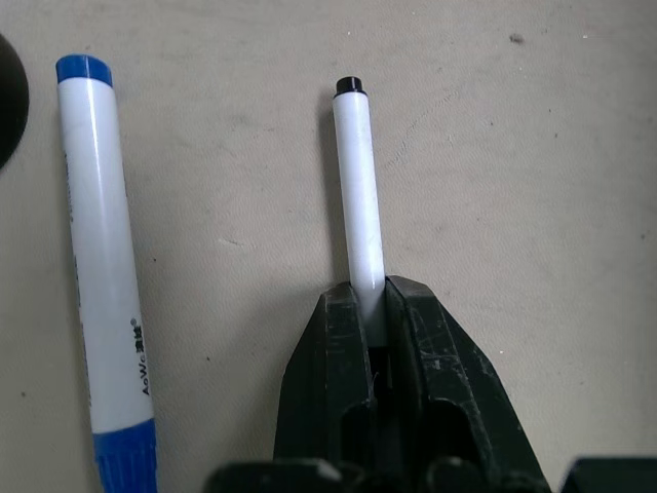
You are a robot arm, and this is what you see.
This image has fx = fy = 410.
Compute the real length of the thin white marker. 68 millimeters
Camera-to-thin white marker range? 98 millimeters
